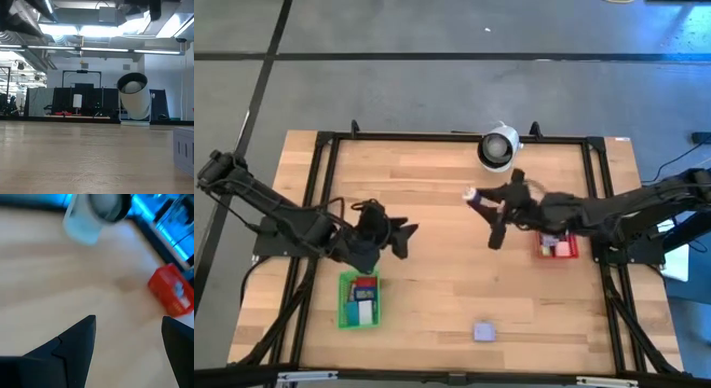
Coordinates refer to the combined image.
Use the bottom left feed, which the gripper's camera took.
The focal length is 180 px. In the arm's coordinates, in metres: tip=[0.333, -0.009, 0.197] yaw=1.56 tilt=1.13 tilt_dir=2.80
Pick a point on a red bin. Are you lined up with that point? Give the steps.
Red bin: at (174, 291)
Spot straight below the gripper: (35, 383)
Error right in the image ≈ 0.283 m
Error up in the image ≈ 0.248 m
Image right, in the arm's axes = (cos(yaw), sin(yaw)) = (cos(1.56), sin(1.56)) = (0.011, 1.000)
Image up, in the arm's axes = (-sin(yaw), cos(yaw)) = (-1.000, 0.011)
Move = error right · image right + error up · image up = 0.283 · (0.011, 1.000) + 0.248 · (-1.000, 0.011) = (-0.245, 0.286) m
Goal = tip + move = (0.333, -0.009) + (-0.245, 0.286) = (0.088, 0.277) m
Distance to move = √((-0.245)² + 0.286²) = 0.377 m
Lined up (within 0.02 m)? 0.377 ≥ 0.02, so no
